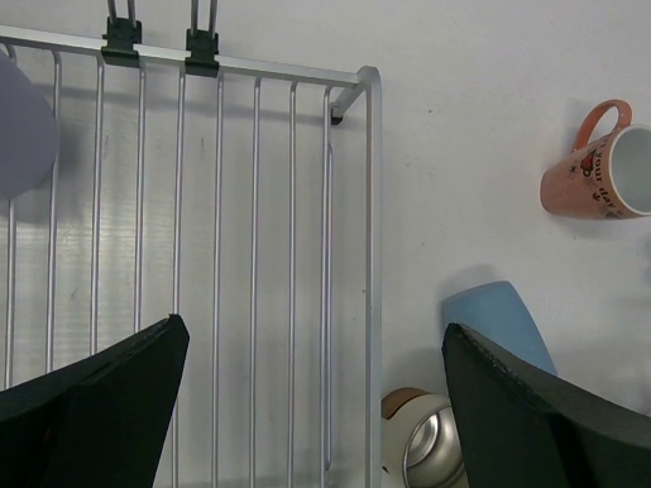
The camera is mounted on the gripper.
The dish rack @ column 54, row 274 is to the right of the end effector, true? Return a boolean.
False
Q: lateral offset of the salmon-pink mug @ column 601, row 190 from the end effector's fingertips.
Laterally, the salmon-pink mug @ column 601, row 190 lies away from the gripper tips by 20.3cm right.
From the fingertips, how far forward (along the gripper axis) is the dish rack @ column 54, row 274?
To be level with the dish rack @ column 54, row 274, the gripper must still advance 12.1cm.
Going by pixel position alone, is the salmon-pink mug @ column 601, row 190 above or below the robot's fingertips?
The salmon-pink mug @ column 601, row 190 appears above the robot's fingertips in the picture.
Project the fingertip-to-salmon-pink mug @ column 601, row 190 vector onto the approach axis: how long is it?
Along the tool axis, the salmon-pink mug @ column 601, row 190 sits beyond the tool tip by 20.2cm.
